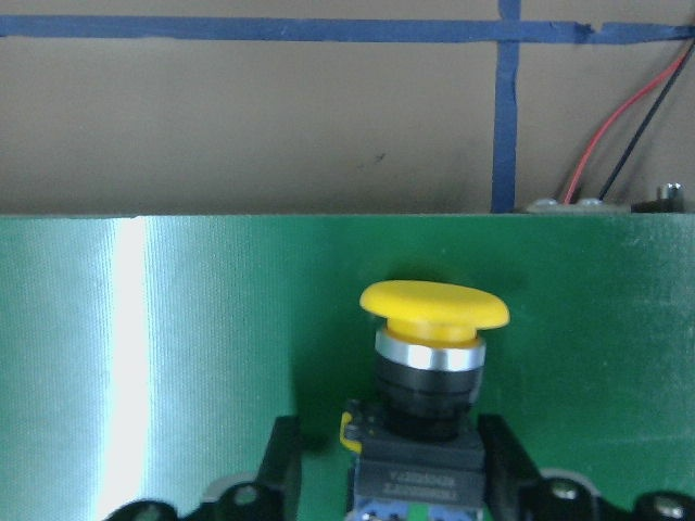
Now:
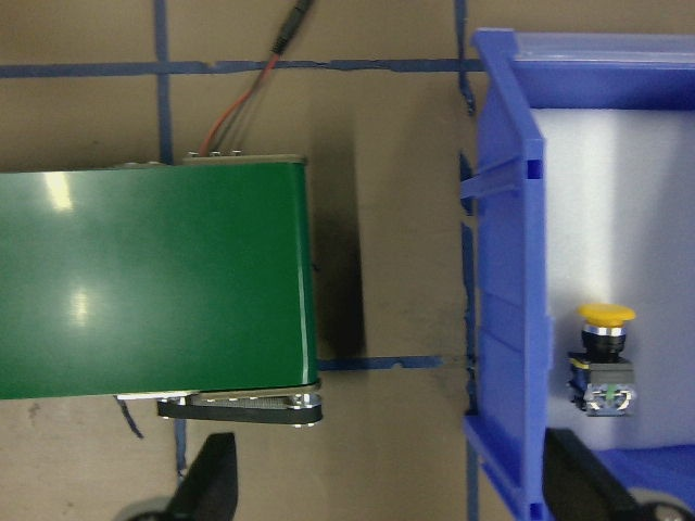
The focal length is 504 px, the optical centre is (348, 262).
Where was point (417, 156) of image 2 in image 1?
out of view
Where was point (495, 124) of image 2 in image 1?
out of view
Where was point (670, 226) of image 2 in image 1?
out of view
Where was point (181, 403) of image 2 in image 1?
out of view
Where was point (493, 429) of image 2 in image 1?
out of view
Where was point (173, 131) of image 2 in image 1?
[519, 143]
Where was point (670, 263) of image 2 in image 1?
out of view
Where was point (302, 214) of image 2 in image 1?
out of view
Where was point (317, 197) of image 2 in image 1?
out of view
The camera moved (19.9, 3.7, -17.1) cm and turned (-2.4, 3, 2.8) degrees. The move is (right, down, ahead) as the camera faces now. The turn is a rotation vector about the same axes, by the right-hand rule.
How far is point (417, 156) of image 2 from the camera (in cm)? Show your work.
In image 1: out of view, so can't triangulate
Estimated depth: about 40.1 cm
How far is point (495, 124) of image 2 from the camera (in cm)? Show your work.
In image 1: out of view, so can't triangulate
Estimated depth: about 33.3 cm
